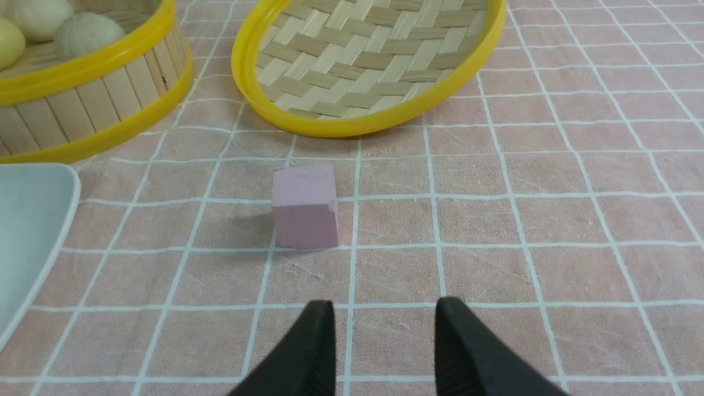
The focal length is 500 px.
Locate the pink cube and estimate the distance from the camera (mm). column 306, row 206, 261 mm
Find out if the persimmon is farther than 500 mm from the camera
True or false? Not in frame.
Depth of the spot at column 26, row 356 from the viewer, in mm? Roughly is fine. 242 mm.
